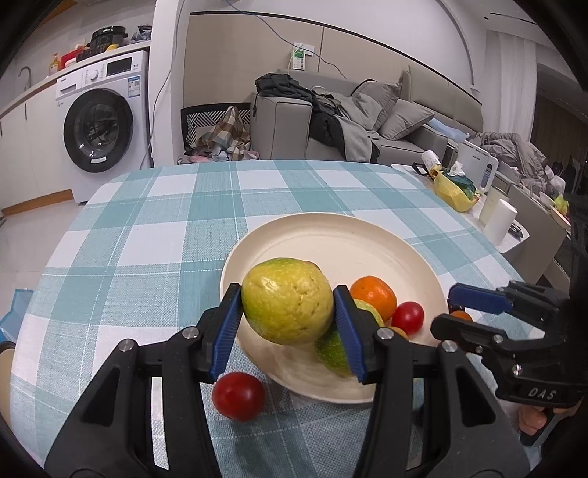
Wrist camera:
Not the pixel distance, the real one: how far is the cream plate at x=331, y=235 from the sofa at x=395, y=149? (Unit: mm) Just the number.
1432

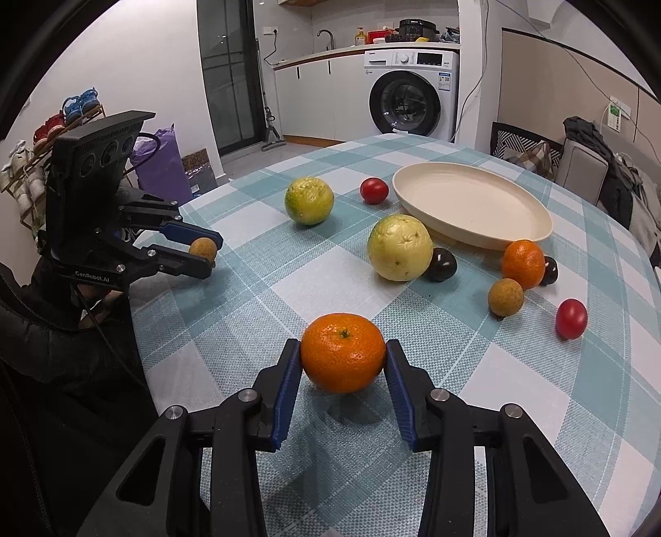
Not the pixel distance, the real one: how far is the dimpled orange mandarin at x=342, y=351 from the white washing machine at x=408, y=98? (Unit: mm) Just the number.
1987

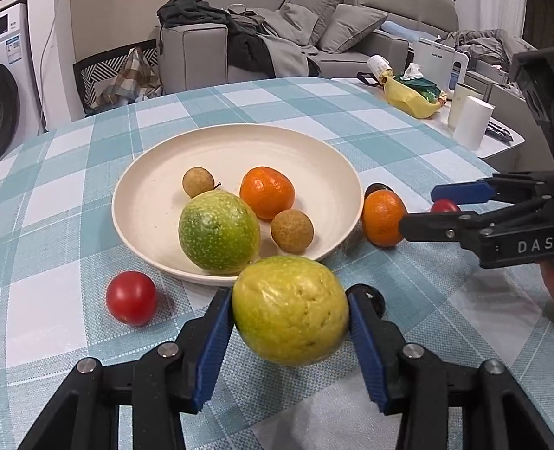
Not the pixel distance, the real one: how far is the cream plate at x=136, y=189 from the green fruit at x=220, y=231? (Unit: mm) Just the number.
131

